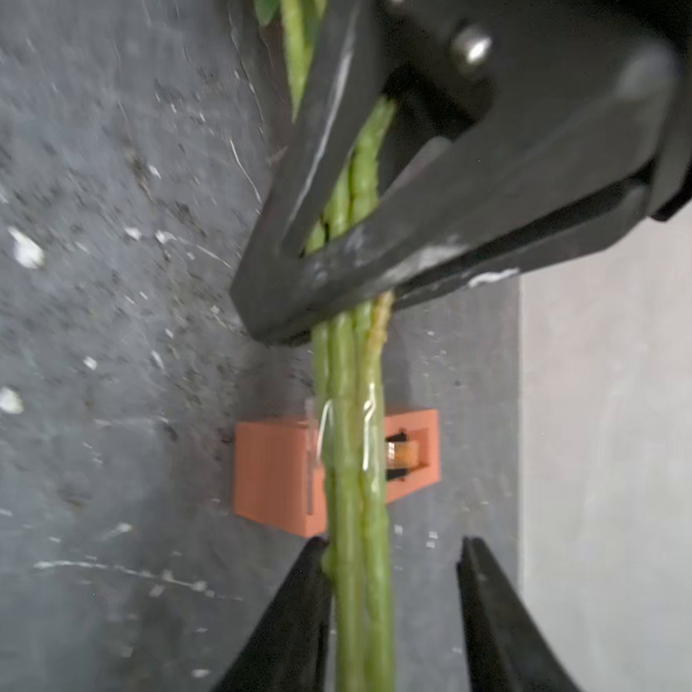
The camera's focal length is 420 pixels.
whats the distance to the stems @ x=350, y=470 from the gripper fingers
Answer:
approx 1.1 inches
